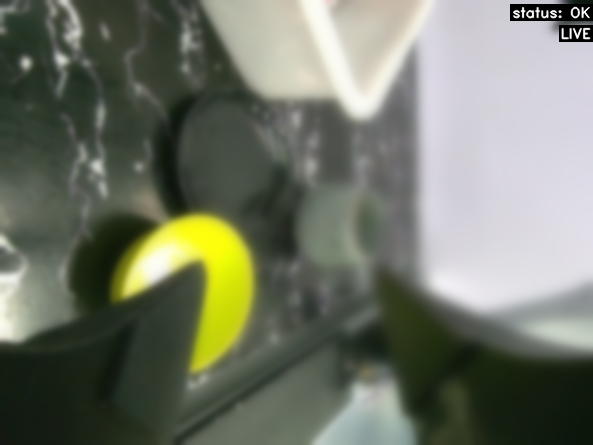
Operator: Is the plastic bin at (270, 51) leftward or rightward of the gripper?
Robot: left
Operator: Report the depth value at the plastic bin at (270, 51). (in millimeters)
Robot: approximately 300 mm
